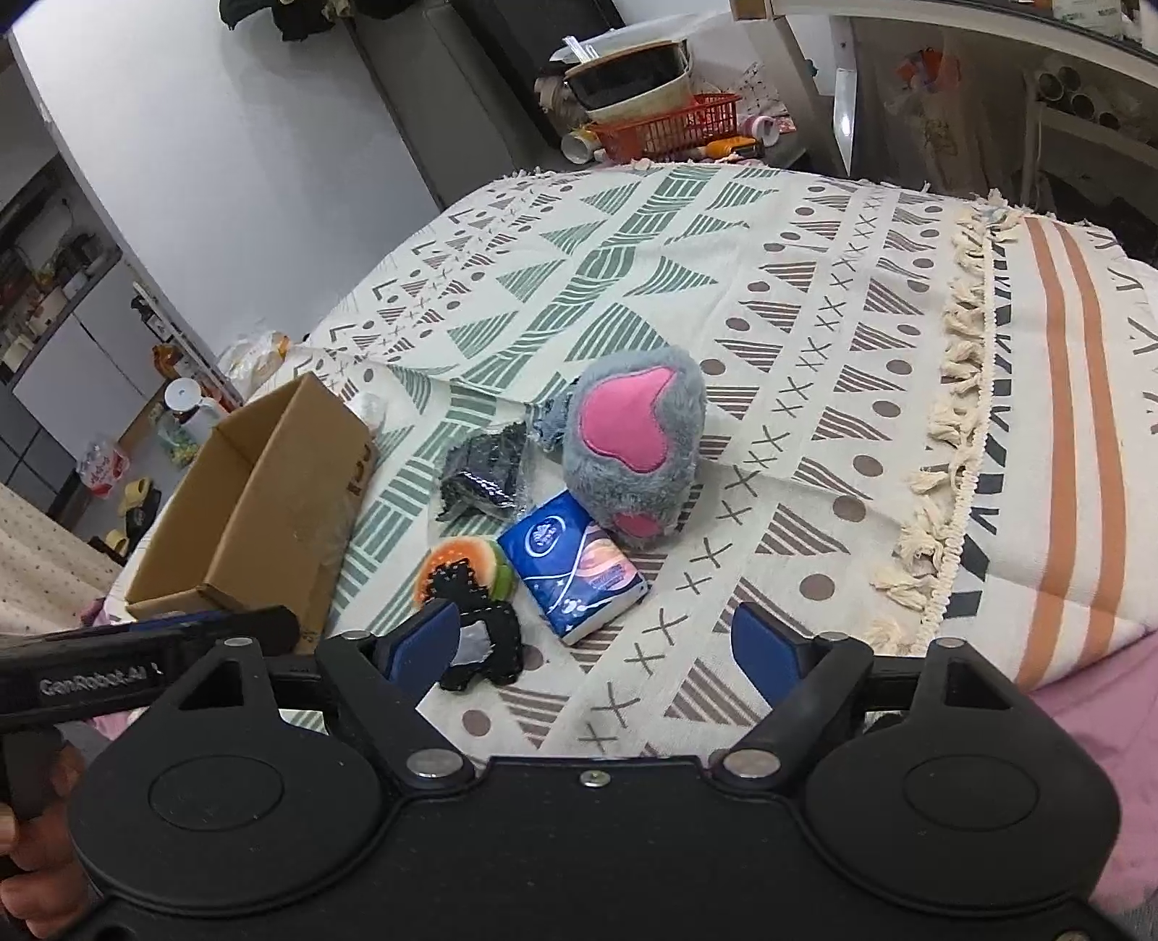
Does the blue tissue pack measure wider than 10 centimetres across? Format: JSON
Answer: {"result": false}
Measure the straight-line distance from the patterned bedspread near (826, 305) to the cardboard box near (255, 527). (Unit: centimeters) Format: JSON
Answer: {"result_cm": 42.2}
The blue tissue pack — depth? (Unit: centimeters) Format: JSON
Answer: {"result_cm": 27.6}
